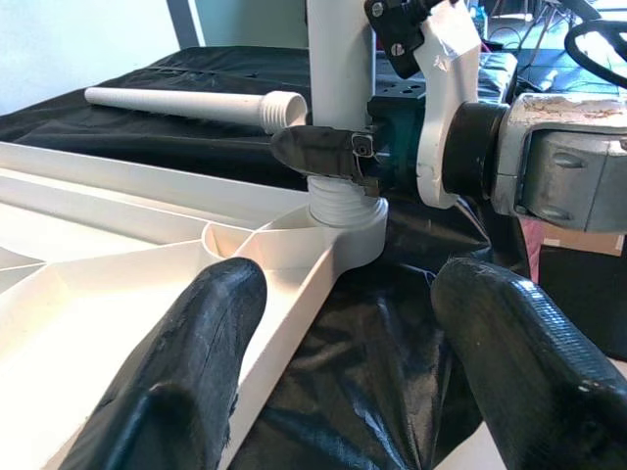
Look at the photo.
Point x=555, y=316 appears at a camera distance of 0.07 metres.
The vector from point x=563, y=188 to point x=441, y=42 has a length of 0.08 metres.
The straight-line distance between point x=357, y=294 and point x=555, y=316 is 0.18 metres.
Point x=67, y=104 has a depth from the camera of 0.60 metres.
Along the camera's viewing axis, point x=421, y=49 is 0.18 metres out.
